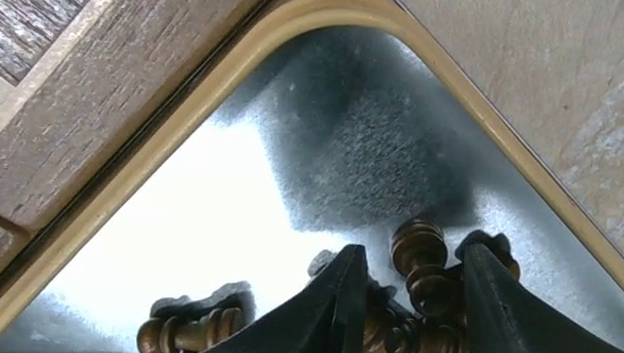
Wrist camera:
> Give the 3D distance separating the spot at pixel (120, 315) and the spot at pixel (384, 103). Answer in centimetres.
9.9 cm
> Give the 3D distance separating the spot at pixel (557, 295) and the spot at pixel (390, 192). Answer in centimetres.
6.9 cm
> Give the 3D distance separating the spot at pixel (254, 341) and the spot at pixel (242, 296). Answer in centimetres.
9.0 cm
> Is the spot at pixel (195, 254) out past 40 cm from the camera? Answer yes or no.
no
> The spot at pixel (254, 341) or the spot at pixel (242, 296), farther from camera?
the spot at pixel (242, 296)
